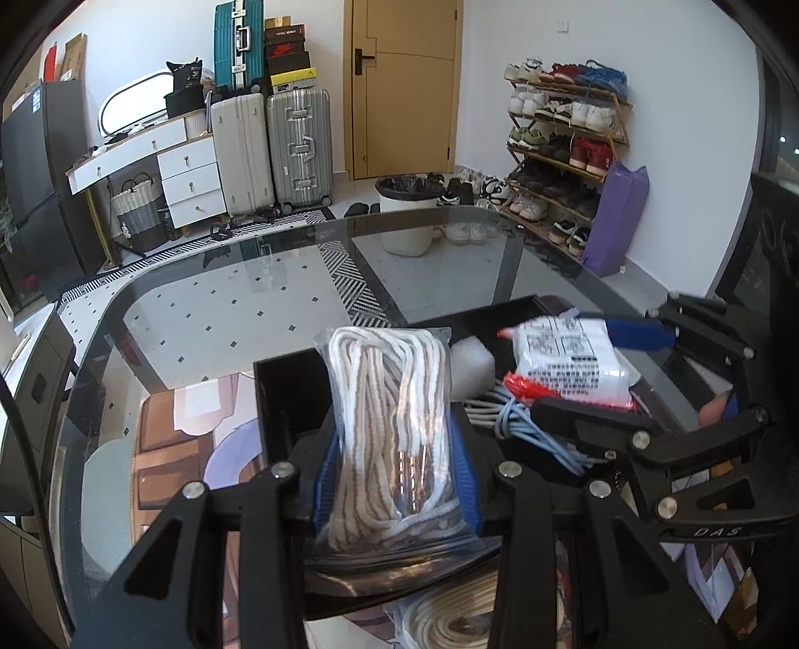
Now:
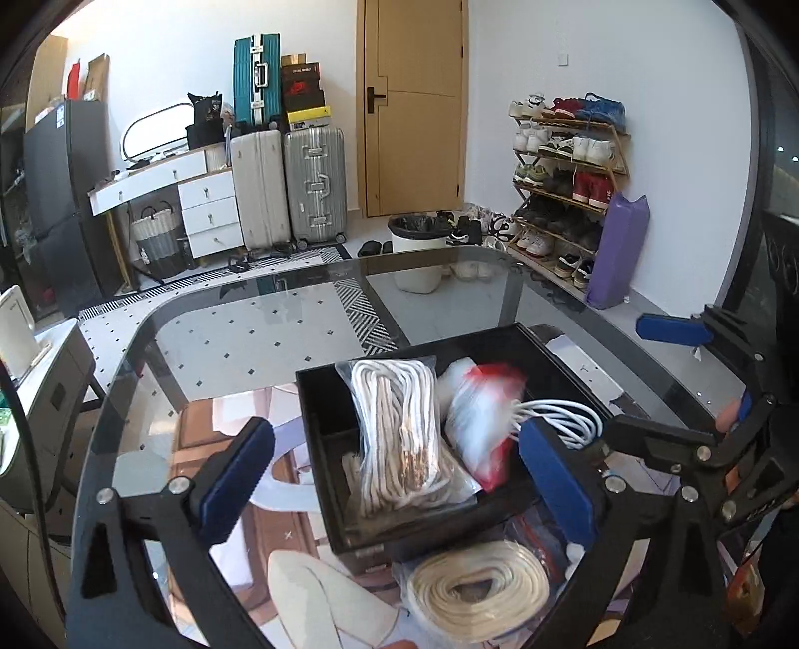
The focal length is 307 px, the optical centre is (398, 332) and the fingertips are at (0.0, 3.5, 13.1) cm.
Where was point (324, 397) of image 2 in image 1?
[294, 390]
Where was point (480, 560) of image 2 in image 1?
[490, 591]
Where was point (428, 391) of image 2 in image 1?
[436, 367]
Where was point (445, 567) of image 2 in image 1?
[449, 601]
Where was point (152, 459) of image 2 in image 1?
[116, 464]
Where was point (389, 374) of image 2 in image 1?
[382, 345]
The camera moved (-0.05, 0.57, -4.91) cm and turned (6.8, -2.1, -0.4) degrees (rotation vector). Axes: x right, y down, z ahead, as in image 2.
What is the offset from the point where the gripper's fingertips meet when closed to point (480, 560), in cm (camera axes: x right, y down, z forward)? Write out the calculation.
Match in image 1: (490, 591)
Lens distortion: too large to triangulate
Estimated depth ≈ 13.5 cm
Right of the camera ≈ 4.7 cm
Down from the camera ≈ 13.1 cm
Offset = (right, down, depth) − fingertips = (4.7, 13.1, 13.5) − (0.0, 3.5, 13.1) = (4.7, 9.6, 0.4) cm
Would closing now pinch that exact spot? no
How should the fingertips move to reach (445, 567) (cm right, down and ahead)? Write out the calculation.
Match in image 1: (449, 601)
Lens distortion: too large to triangulate
Estimated depth ≈ 13.3 cm
Right of the camera ≈ 2.7 cm
Down from the camera ≈ 13.2 cm
Offset = (right, down, depth) − fingertips = (2.7, 13.2, 13.3) − (0.0, 3.5, 13.1) = (2.7, 9.7, 0.2) cm
Would closing now pinch that exact spot? no
